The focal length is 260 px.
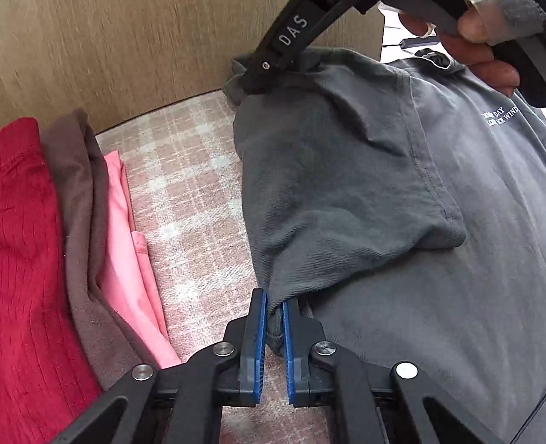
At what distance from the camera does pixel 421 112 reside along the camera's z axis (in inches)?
7.88

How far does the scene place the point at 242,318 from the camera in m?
0.100

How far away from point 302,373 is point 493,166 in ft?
0.856

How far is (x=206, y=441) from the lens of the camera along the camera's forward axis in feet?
0.142

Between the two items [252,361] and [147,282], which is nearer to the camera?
[252,361]

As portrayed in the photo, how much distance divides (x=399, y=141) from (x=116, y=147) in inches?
8.69

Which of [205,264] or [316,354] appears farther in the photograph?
[205,264]

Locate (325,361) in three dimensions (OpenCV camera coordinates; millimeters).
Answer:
(16, 43, 72)

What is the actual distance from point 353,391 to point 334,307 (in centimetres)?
7.9

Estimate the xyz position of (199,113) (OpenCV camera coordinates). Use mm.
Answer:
(-64, -95, 211)

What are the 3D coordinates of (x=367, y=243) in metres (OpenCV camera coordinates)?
(0.050, 0.011, 0.131)

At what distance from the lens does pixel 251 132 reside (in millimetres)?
154

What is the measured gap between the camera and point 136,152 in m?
0.192

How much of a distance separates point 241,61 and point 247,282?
7.43 inches

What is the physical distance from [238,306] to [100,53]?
0.218 meters

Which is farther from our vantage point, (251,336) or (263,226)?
(263,226)

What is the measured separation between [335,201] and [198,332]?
0.352ft

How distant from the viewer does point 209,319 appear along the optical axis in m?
0.141

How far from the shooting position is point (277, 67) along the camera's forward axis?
0.449ft

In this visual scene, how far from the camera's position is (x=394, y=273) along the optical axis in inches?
5.66

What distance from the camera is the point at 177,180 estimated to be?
0.181 meters
